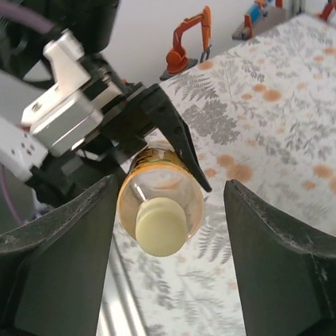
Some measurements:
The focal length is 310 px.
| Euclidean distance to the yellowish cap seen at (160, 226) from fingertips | 0.038m |
